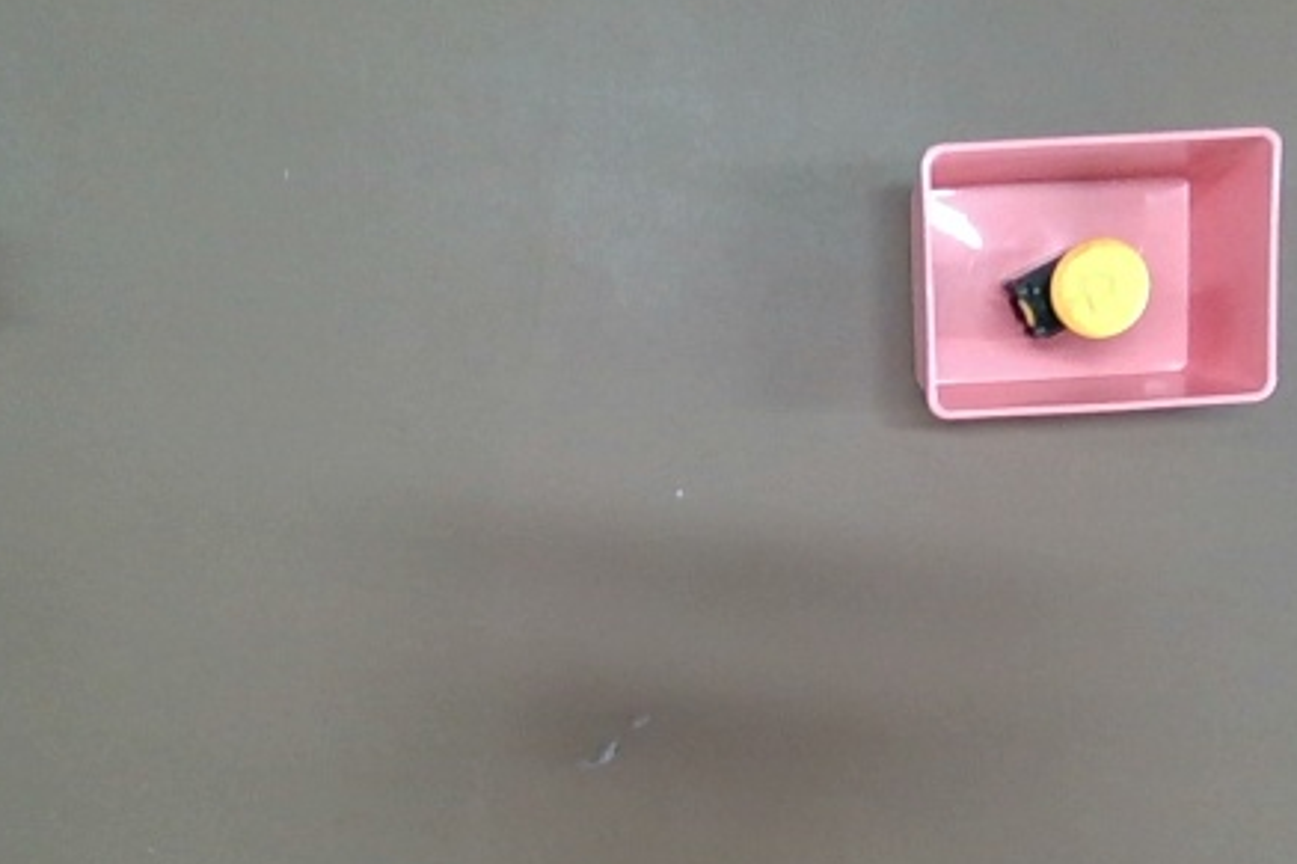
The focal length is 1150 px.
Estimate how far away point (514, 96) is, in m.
0.514
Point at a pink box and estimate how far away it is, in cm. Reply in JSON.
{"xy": [1188, 197], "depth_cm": 52.4}
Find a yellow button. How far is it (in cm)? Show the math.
Position in the image: (1105, 286)
Endpoints: (1052, 288), (1150, 288)
Span in the image = 1150 - 1052 = 98 px
Real span: about 3.9 cm
Depth = focal length * real span / span in the image = 1150 * 3.9 / 98 = 45.8 cm
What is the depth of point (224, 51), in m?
0.509
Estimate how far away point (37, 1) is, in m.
0.504
